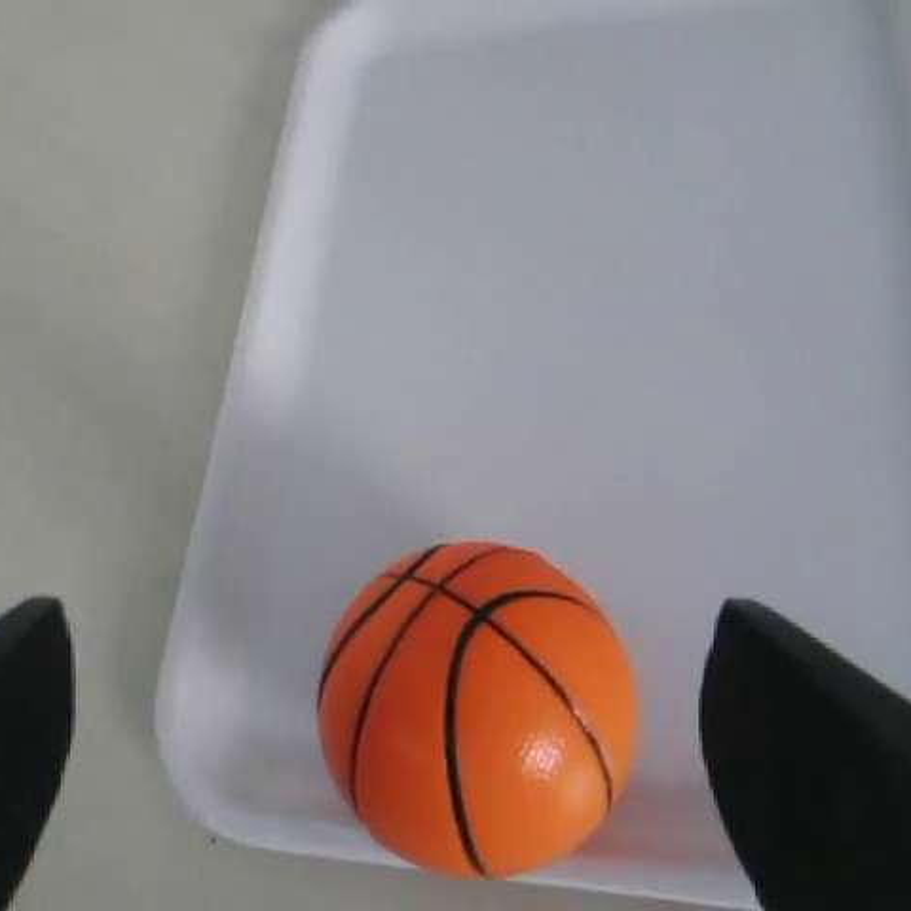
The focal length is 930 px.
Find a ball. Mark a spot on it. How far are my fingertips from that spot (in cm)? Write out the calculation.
Where the fingertips would meet: pixel (393, 665), depth ≈ 12.0 cm
Ball: pixel (477, 708), depth ≈ 14.5 cm
Ahead = object depth - fingertip depth = 14.5 - 12.0 = 2.5 cm
Right of the fingertips ≈ 1.3 cm
Down from the fingertips ≈ 1.3 cm
Distance = sqrt(ahead^2 + right^2 + down^2) = sqrt(2.5^2 + 1.3^2 + 1.3^2) = 3.1 cm
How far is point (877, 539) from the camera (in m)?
0.21
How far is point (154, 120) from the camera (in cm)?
33.2
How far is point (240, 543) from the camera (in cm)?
24.1
